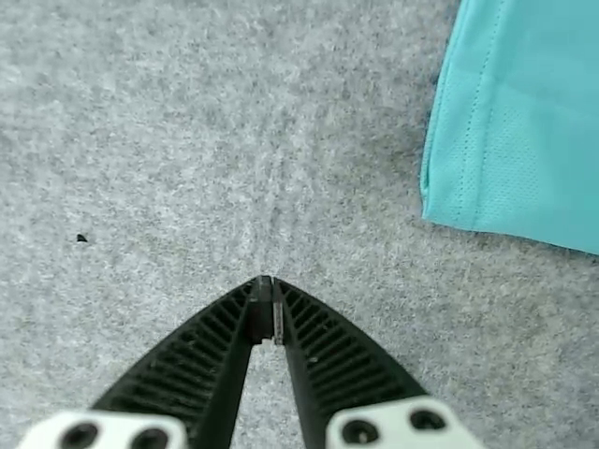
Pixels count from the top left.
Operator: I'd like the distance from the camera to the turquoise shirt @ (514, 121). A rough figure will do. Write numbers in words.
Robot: Six inches.
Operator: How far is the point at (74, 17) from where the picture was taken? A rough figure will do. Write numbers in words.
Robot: Six inches.
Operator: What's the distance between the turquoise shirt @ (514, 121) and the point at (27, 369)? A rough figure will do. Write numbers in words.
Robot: Ten inches.
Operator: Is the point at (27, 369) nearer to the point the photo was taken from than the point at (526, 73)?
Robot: No.
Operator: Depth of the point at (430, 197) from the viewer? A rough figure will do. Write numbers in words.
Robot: Six inches.
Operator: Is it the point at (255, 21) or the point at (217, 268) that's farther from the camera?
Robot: The point at (217, 268).
